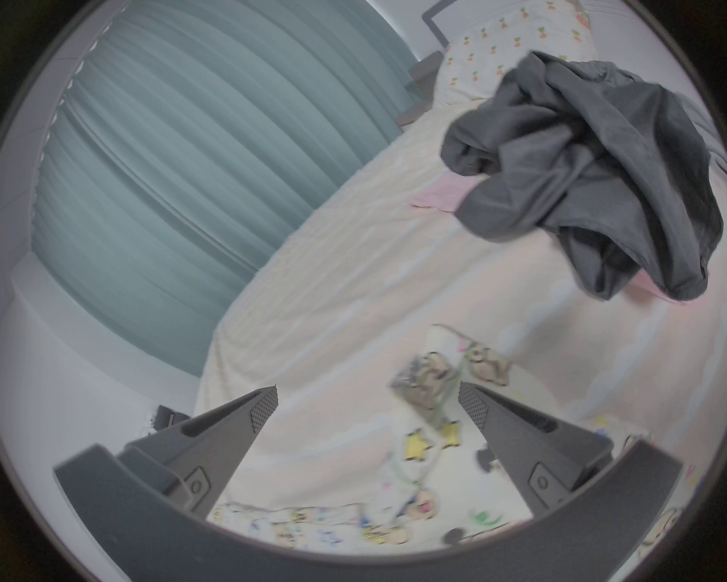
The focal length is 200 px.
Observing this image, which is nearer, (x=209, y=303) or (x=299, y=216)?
(x=299, y=216)

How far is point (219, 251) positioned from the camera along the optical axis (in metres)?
1.088

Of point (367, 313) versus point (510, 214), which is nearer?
point (510, 214)

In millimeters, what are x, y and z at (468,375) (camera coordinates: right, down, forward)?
(82, 65, 135)

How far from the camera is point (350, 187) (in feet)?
2.258

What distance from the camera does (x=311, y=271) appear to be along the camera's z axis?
47.2cm

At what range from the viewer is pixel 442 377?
147mm

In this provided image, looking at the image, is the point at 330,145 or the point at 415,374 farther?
the point at 330,145

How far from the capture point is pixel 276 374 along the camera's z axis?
0.328m

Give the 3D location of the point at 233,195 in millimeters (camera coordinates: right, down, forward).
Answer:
(-753, -552, 933)

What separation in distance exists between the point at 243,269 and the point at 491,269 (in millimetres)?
1411

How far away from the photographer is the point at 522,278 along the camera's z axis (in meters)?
0.150

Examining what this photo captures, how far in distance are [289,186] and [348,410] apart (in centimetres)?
116.7

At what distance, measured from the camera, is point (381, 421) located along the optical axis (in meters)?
0.167

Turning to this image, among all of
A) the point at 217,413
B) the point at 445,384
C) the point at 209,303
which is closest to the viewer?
the point at 217,413

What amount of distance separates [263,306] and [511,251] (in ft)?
2.092

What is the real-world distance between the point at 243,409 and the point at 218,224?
1334 mm

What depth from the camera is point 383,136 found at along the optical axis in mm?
974

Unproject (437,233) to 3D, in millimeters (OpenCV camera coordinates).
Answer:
(102, -79, 255)

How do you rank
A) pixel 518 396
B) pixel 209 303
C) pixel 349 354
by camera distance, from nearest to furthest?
1. pixel 518 396
2. pixel 349 354
3. pixel 209 303

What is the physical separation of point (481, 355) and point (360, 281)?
8.38 inches

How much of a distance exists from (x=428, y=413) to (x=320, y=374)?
0.166 metres

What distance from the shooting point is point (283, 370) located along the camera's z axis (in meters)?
0.320
